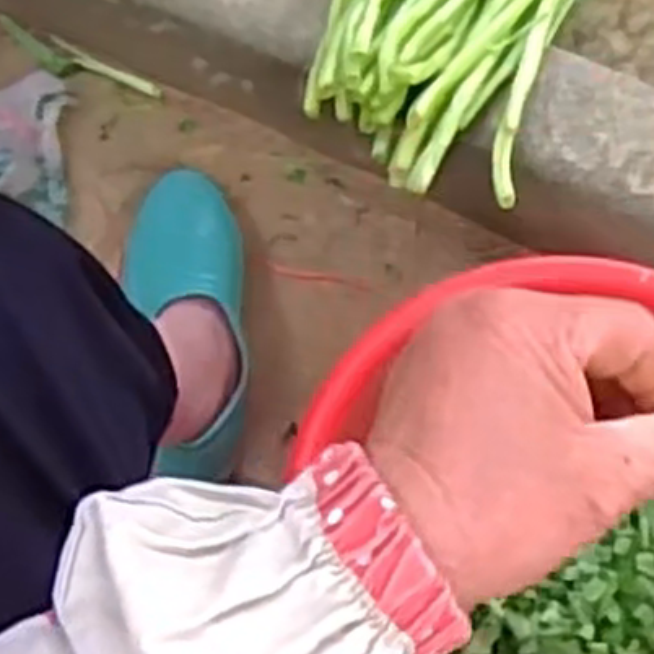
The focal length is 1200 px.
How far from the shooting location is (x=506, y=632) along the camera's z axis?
29.45 inches

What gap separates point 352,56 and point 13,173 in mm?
318

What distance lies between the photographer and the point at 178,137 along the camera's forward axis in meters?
0.971

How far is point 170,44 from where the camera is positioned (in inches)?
36.02

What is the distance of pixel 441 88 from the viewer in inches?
30.51

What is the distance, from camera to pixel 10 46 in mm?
987

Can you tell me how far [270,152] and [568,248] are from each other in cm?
25.5

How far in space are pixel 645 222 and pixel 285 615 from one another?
1.878ft

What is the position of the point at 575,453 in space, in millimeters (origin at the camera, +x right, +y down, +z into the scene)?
(65, 33, 319)

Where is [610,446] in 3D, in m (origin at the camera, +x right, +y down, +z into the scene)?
(0.077, 0.032, 0.328)

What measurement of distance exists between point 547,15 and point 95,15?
1.135 feet

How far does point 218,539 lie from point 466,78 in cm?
53.2

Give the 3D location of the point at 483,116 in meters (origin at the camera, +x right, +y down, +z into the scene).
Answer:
(0.105, -0.141, 0.802)

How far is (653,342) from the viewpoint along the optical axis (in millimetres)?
340

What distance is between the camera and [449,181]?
82.9cm

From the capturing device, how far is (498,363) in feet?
1.030

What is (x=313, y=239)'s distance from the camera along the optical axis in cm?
90.8
